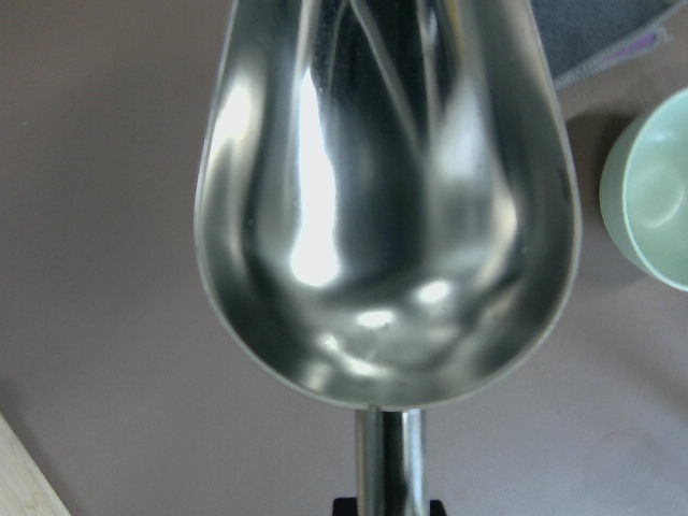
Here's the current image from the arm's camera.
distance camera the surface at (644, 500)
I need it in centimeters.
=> approx. 41.2 cm
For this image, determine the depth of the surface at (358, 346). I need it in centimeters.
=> approx. 13.8 cm
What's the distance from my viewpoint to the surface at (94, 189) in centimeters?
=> approx. 31.7 cm
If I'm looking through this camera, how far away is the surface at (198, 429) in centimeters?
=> approx. 34.6 cm
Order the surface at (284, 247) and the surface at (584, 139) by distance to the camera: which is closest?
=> the surface at (284, 247)
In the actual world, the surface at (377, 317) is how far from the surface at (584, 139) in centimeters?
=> approx. 29.8 cm
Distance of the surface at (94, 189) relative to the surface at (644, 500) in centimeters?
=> approx. 48.8 cm
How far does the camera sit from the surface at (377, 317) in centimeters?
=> approx. 14.2 cm
